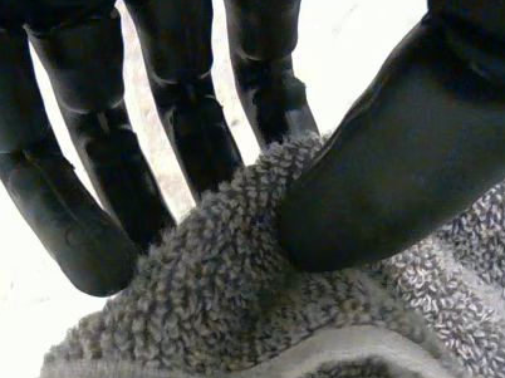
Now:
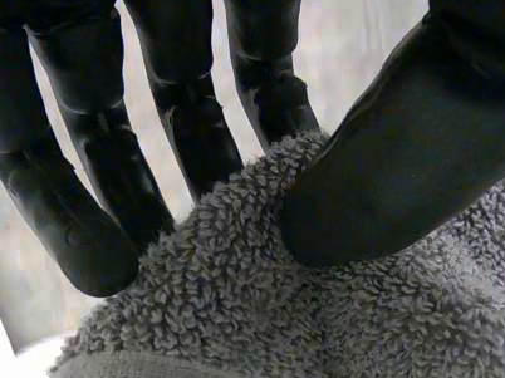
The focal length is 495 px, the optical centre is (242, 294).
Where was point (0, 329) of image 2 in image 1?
out of view
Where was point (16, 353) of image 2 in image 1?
out of view
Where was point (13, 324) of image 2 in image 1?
out of view
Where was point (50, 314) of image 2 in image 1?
out of view
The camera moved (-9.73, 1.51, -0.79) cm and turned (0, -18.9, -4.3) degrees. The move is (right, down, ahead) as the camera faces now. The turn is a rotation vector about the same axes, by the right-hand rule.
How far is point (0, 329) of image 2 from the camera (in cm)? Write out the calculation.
In image 1: out of view, so can't triangulate
Estimated depth ~ 66.0 cm
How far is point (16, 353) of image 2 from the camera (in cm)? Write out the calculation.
In image 1: out of view, so can't triangulate
Estimated depth ~ 67.2 cm
